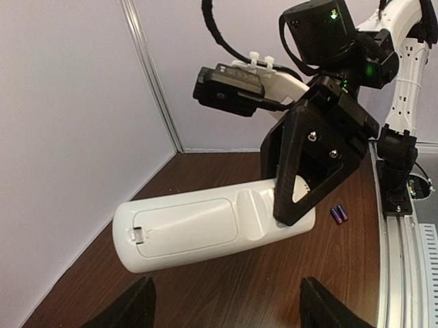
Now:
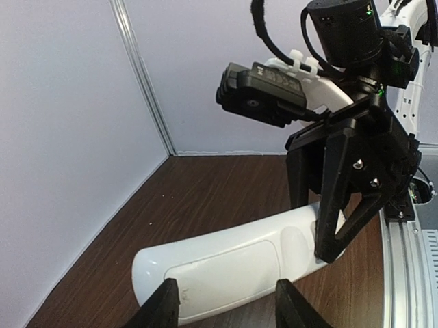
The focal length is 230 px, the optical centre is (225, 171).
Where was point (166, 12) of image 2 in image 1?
[175, 15]
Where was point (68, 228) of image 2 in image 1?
[78, 219]
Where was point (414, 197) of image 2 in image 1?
[413, 194]
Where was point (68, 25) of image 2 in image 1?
[81, 26]
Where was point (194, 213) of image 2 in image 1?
hidden
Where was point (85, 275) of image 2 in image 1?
[92, 263]
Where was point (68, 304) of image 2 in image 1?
[74, 291]
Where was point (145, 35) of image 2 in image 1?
[155, 36]
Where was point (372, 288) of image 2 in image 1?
[368, 277]
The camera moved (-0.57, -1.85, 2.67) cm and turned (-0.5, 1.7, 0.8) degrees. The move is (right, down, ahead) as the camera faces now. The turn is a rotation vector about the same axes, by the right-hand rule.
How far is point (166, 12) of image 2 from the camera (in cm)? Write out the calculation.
Match in image 1: (175, 15)
Lens distortion: too large to triangulate
Depth by eye ≈ 60.1 cm
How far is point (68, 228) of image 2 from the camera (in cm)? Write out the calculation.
Match in image 1: (78, 219)
Lens distortion: too large to triangulate
Depth by eye ≈ 53.3 cm
